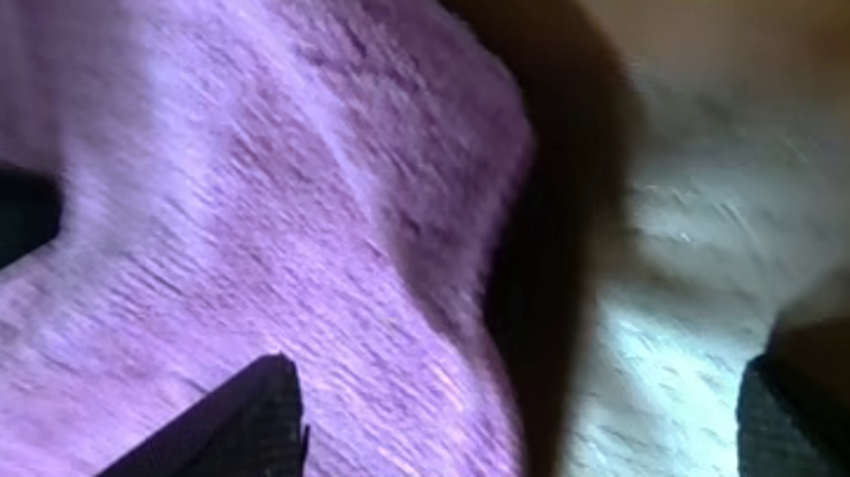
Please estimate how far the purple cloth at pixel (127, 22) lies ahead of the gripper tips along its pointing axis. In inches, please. 3.0 in from the fingertips.
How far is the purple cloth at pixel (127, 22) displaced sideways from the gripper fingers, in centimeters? It comes to 7.9 cm left.
